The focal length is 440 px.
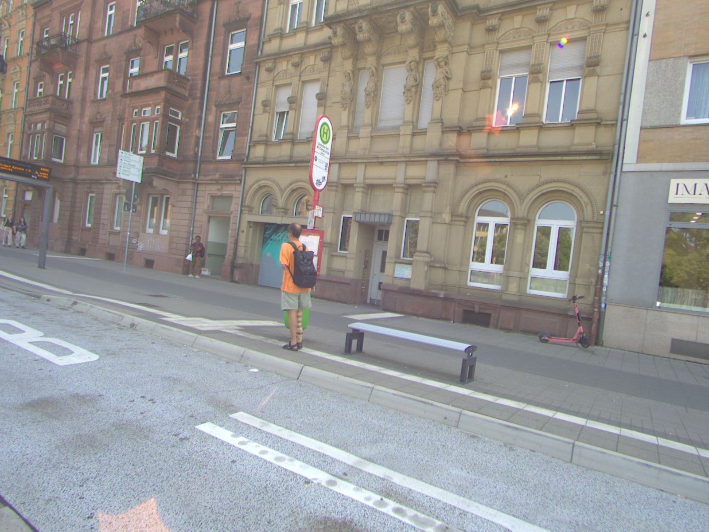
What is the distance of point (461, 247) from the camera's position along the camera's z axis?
43.6ft

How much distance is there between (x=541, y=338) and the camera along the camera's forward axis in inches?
418

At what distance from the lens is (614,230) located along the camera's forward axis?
1098 centimetres

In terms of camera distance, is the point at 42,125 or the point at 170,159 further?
the point at 42,125

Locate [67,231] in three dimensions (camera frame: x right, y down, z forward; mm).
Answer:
(-16766, -1942, 26026)

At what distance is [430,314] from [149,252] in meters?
14.9

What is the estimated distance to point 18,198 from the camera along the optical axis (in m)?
30.6

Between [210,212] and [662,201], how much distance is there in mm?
16530

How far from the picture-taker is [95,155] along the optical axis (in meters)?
26.0

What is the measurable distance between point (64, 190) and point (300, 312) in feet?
87.2

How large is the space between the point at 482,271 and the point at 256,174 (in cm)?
1007

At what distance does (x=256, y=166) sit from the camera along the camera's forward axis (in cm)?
1796

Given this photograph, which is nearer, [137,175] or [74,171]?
[137,175]

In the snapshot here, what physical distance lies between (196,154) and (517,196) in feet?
46.9

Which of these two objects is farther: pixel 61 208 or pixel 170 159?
pixel 61 208

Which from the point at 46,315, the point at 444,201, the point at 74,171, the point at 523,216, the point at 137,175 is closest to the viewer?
the point at 46,315

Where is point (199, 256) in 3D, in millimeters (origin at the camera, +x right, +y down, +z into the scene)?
(-6629, -391, 18862)

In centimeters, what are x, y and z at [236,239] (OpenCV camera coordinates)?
(-490, -107, 1840)

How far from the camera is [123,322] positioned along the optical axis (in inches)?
289

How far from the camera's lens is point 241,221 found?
727 inches

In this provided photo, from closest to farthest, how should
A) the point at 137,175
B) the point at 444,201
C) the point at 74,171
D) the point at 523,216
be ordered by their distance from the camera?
the point at 523,216 < the point at 444,201 < the point at 137,175 < the point at 74,171

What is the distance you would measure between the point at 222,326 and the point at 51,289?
5692 mm

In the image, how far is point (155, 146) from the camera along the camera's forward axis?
1972cm
